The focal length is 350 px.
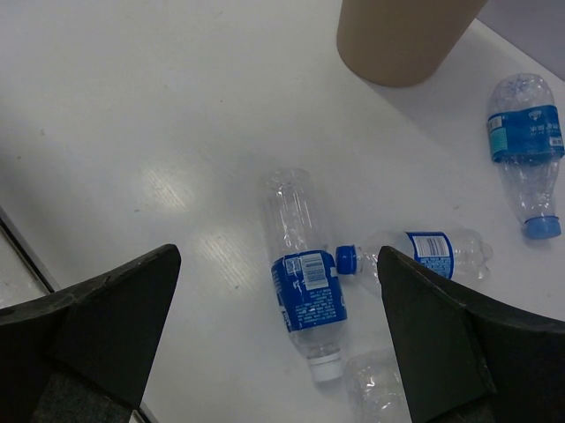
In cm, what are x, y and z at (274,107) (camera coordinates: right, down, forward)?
(-2.0, -13.4, 46.0)

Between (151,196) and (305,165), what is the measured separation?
0.188 meters

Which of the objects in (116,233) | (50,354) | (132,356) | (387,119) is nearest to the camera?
(50,354)

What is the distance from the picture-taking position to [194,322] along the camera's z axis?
0.358 metres

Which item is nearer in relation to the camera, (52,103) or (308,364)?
(308,364)

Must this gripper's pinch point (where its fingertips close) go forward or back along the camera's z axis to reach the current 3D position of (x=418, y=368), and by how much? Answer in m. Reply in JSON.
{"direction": "back", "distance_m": 0.047}

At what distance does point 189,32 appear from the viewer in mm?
497

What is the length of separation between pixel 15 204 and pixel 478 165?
0.566 meters

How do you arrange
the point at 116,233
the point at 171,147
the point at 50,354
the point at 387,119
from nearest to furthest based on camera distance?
1. the point at 50,354
2. the point at 116,233
3. the point at 171,147
4. the point at 387,119

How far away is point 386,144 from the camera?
452mm

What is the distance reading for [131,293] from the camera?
0.107 m

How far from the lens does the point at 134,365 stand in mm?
109

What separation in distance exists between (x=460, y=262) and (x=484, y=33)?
1.329 ft

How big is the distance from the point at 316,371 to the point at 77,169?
0.354 meters

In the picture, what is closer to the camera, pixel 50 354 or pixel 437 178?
pixel 50 354

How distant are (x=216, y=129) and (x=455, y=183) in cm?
31.1

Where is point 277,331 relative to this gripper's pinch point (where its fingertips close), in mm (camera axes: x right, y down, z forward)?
(-7, 109, 211)

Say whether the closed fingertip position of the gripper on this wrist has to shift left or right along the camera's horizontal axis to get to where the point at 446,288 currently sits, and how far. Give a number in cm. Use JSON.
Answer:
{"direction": "right", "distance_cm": 4.9}

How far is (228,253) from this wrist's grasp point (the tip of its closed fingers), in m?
0.247

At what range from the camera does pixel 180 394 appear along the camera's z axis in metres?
0.334

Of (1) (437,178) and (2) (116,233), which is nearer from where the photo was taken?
(2) (116,233)

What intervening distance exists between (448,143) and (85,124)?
470mm

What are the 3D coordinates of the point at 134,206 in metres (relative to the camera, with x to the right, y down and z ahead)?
(-0.180, -0.003, 0.398)

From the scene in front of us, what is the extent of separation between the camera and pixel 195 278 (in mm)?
374

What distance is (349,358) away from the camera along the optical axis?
0.355m

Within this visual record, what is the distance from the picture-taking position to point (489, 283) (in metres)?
0.394

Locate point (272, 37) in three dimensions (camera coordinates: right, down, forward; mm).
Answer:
(-26, -251, 503)
